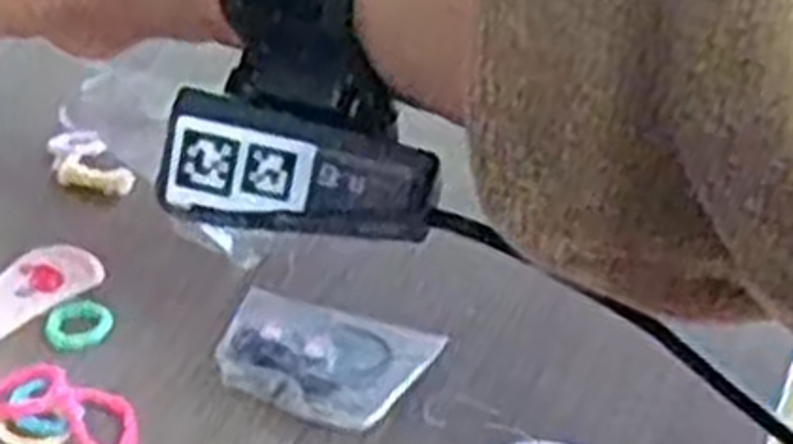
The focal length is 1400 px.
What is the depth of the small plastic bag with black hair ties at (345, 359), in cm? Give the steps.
Edge pixels: (219, 340), (410, 389)
Real span ≈ 5.8 cm
Apparent span = √((410 - 219)² + (389 - 340)²) = 197 px
Distance = focal length × real span / apparent span = 1400 × 5.8 / 197 = 41.2 cm
